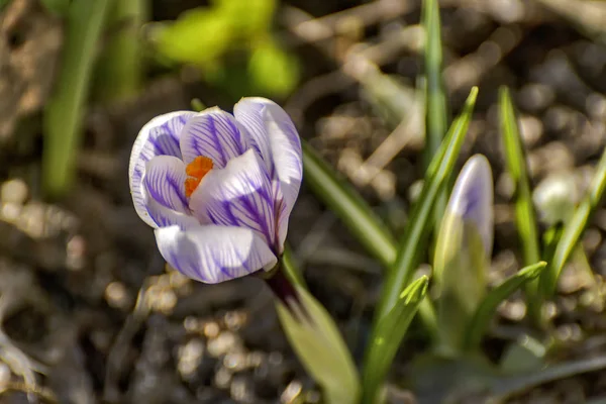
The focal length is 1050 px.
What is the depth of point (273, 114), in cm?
23.5
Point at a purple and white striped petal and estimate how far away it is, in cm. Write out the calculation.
Pixel: (276, 149)
Opposite edges: (258, 97), (282, 244)
Span in the image = √((282 − 258)² + (244 − 97)²) = 149 px
Physical span ≈ 3.4 cm
Distance = focal length × physical span / span in the image = 1050 × 3.4 / 149 = 24.0 cm
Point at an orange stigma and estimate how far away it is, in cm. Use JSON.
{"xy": [196, 173], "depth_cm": 24.2}
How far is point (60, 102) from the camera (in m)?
0.343
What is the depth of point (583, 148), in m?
0.368
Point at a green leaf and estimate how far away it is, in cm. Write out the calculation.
Pixel: (425, 210)
Opposite edges: (377, 321), (474, 87)
Span in the image = √((474 − 377)² + (321 − 87)²) = 253 px
Physical span ≈ 6.4 cm
Distance = focal length × physical span / span in the image = 1050 × 6.4 / 253 = 26.6 cm
